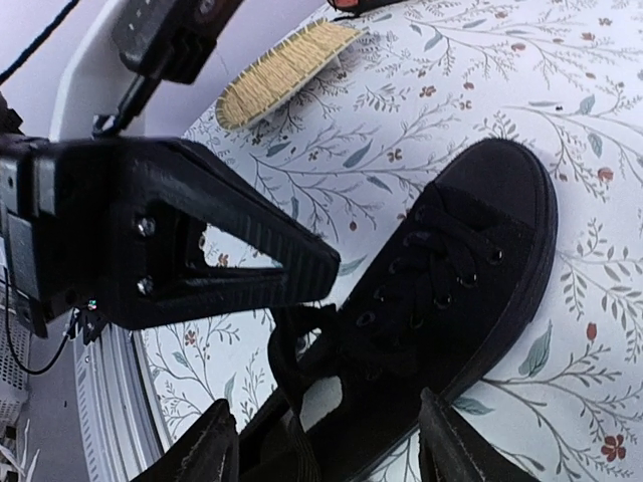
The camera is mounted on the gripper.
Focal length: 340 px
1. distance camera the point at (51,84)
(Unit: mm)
431 millimetres
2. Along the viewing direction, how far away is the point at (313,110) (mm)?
362 millimetres
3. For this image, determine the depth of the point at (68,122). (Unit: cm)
9.4 centimetres
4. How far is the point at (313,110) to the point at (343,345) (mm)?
287 millimetres
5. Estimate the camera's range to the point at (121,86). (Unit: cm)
10.5 centimetres
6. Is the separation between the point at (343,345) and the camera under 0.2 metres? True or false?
true
